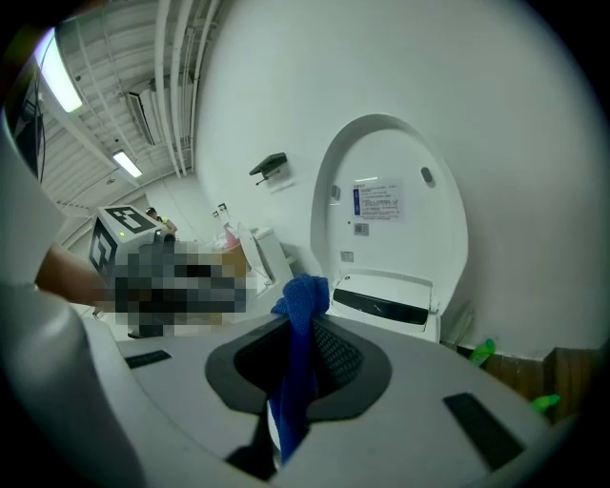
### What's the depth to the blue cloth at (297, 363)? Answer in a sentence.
It's 8.7 cm away.

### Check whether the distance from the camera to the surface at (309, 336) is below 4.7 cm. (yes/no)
No

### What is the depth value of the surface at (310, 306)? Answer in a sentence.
I'd estimate 9.9 cm.

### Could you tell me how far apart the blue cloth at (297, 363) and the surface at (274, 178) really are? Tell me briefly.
About 94.8 cm.

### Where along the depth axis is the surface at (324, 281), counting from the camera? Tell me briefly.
Roughly 11.4 cm from the viewpoint.

